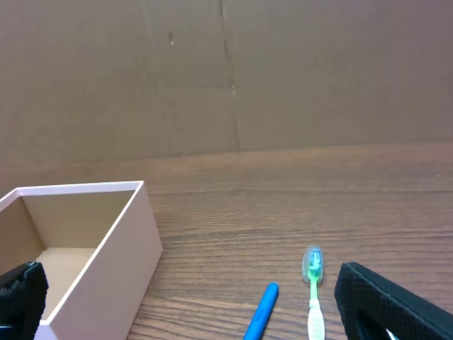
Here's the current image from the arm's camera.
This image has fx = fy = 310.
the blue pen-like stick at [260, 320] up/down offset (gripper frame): down by 0.162 m
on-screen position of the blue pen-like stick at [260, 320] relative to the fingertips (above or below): below
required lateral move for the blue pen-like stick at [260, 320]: right
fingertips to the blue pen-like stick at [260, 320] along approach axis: 0.118 m
